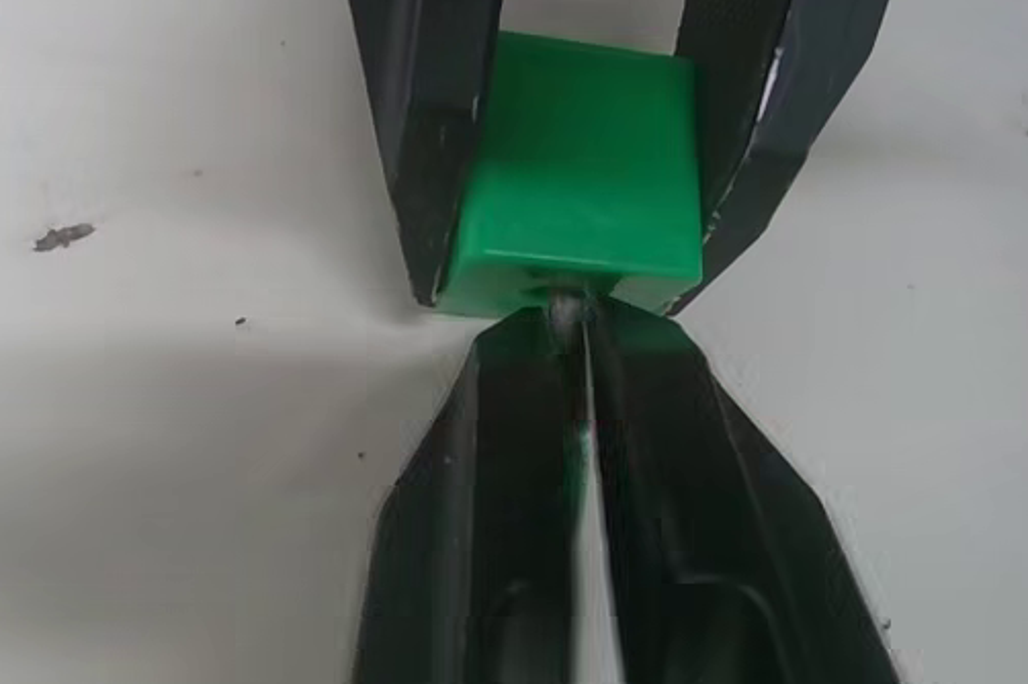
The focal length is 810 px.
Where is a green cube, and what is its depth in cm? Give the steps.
Pixel: (578, 183)
Endpoints: (570, 282), (606, 47)
Span in the image = √((606 - 570)² + (282 - 47)²) = 238 px
Actual span ≈ 2.6 cm
Depth = focal length × actual span / span in the image = 810 × 2.6 / 238 = 8.8 cm
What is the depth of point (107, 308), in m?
0.10
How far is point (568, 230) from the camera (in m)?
0.08
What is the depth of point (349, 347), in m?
0.10
